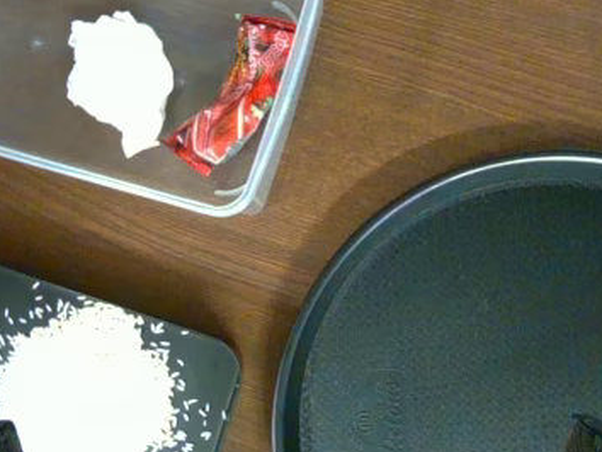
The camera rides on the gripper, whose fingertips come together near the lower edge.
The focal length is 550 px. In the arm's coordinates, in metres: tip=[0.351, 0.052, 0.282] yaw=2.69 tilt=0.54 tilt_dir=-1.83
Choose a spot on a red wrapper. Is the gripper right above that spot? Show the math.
Red wrapper: at (215, 133)
Going straight down, the gripper lands at: (345, 334)
Offset right in the image ≈ -0.087 m
Offset up in the image ≈ 0.136 m
Image right, in the arm's axes = (cos(yaw), sin(yaw)) = (cos(2.69), sin(2.69)) = (-0.900, 0.436)
Image up, in the arm's axes = (-sin(yaw), cos(yaw)) = (-0.436, -0.900)
Move = offset right * image right + offset up * image up = -0.087 * (-0.900, 0.436) + 0.136 * (-0.436, -0.900) = (0.019, -0.160) m
Target = tip + move = (0.351, 0.052) + (0.019, -0.160) = (0.370, -0.108) m
Distance to move = sqrt(0.019^2 + (-0.160)^2) = 0.161 m
Lined up (within 0.02 m)? 0.161 >= 0.02, so no
